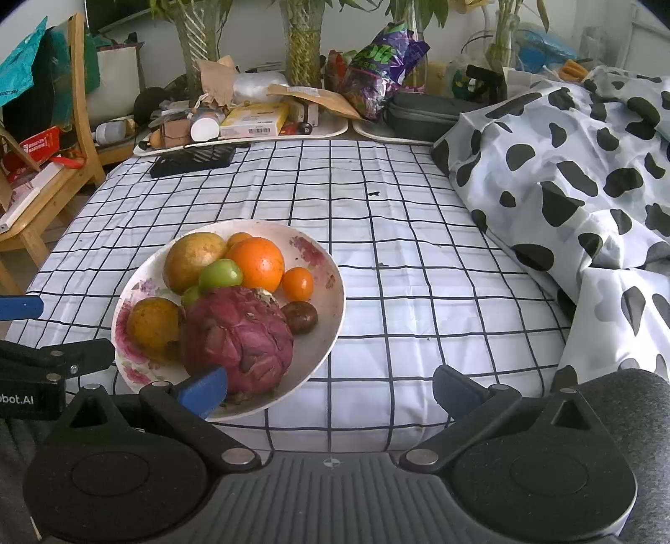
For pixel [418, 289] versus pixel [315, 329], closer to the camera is pixel [315, 329].
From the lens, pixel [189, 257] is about 24 cm away.
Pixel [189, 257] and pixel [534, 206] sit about 37 cm from each other.
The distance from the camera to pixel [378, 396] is 23 cm.
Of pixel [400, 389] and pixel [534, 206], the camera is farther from pixel [534, 206].
